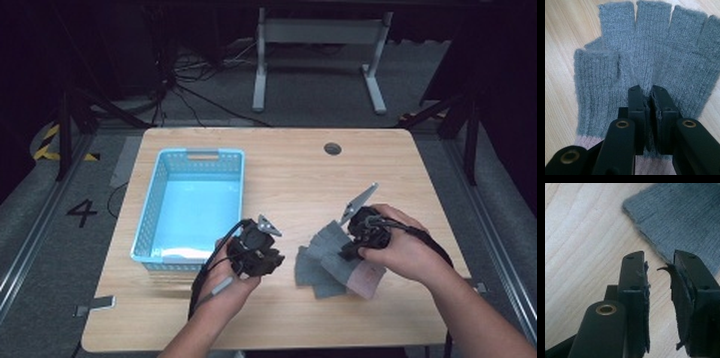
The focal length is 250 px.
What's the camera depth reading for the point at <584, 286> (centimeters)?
17.5 cm or so.

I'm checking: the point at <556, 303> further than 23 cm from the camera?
No

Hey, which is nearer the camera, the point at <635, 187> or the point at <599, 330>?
The point at <599, 330> is in front.

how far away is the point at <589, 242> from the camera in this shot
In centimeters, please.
Somewhere near 18.6 cm.

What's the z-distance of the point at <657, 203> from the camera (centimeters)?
19.5 cm.

